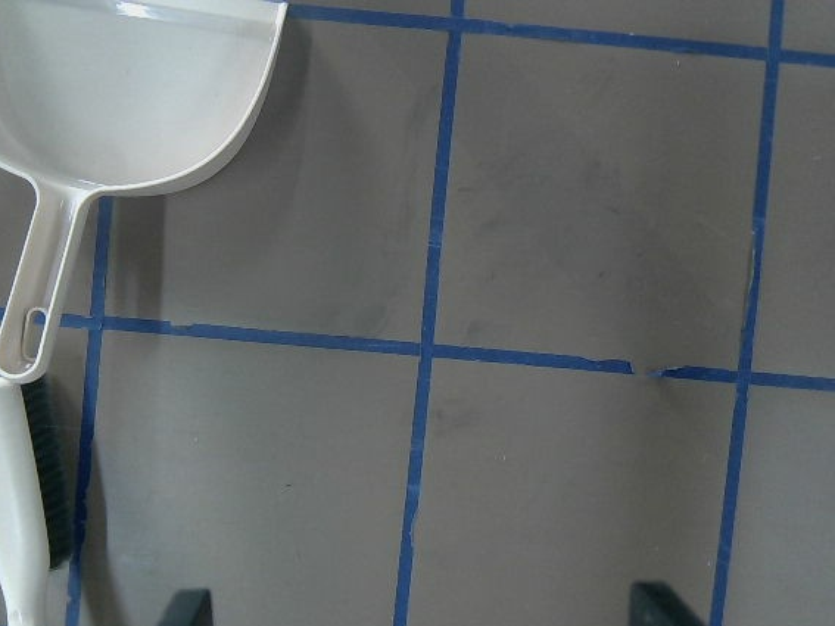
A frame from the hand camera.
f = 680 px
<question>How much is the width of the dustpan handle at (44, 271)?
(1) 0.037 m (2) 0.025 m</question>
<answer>1</answer>
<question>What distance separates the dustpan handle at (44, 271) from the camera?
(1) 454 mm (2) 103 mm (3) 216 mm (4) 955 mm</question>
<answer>1</answer>
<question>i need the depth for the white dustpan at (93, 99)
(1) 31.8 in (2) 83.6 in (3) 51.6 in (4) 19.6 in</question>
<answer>4</answer>
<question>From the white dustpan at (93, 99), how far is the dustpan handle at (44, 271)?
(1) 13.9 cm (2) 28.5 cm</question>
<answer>1</answer>
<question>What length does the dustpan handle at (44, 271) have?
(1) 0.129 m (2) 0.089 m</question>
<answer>1</answer>
